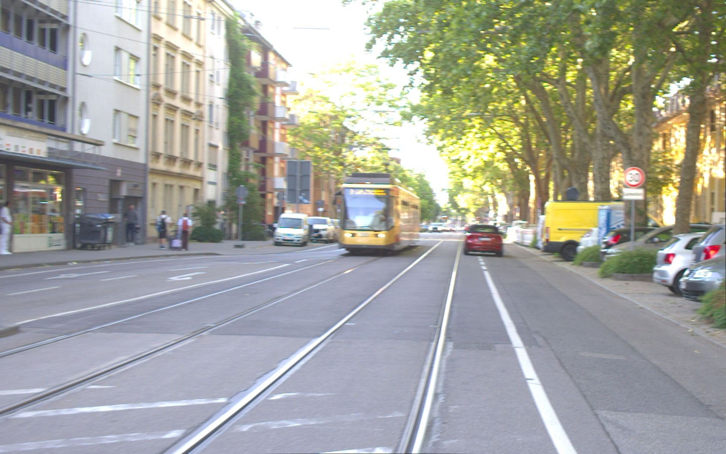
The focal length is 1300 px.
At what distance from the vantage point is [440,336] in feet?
56.6

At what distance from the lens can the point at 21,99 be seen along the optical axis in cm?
4945

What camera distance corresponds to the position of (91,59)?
51.5 m

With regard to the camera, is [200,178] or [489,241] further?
[200,178]

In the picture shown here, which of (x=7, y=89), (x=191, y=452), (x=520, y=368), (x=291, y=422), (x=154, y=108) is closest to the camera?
(x=191, y=452)

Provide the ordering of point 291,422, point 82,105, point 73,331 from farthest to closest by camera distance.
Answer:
point 82,105
point 73,331
point 291,422

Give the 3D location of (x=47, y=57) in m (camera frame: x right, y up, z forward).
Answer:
(-11.24, 5.89, 46.57)

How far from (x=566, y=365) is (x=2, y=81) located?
36.5 metres

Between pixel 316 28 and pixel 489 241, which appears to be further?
pixel 489 241

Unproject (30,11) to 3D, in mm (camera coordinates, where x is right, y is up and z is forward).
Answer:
(-12432, 7889, 48731)

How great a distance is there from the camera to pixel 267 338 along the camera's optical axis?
1642 cm

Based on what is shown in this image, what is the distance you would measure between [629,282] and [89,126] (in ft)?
81.1

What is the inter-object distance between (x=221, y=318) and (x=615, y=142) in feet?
133

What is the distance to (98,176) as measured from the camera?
5297 cm

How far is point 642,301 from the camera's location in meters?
27.9

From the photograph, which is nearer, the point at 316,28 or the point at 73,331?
the point at 73,331

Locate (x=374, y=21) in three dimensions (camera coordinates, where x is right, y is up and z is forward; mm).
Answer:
(615, 9087, 59142)

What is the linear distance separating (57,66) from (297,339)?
33759 mm

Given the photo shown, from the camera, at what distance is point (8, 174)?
144 feet

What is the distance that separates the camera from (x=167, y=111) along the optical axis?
213ft

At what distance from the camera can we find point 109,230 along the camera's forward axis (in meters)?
50.6

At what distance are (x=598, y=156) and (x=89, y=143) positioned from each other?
27986mm

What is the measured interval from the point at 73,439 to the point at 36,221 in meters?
38.3
